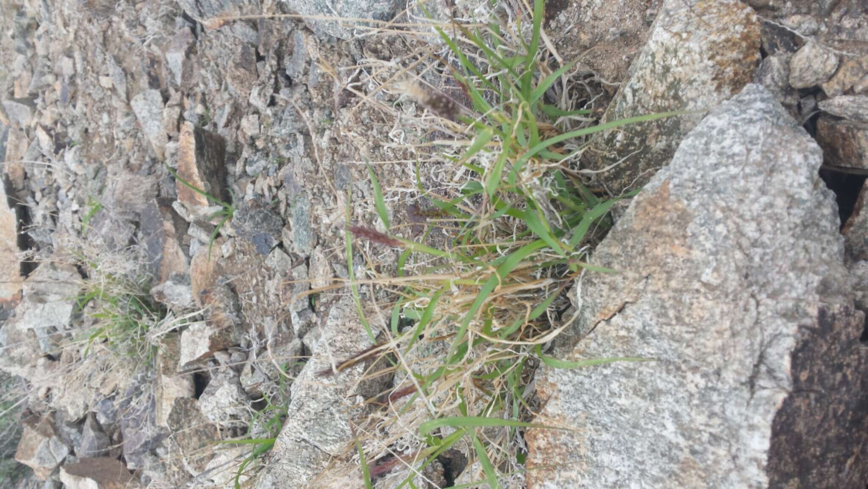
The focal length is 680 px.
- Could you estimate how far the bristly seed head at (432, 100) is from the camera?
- roughly 560 mm
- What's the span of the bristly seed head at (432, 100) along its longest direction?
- roughly 57 mm
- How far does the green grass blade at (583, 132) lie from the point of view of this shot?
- roughly 616 mm
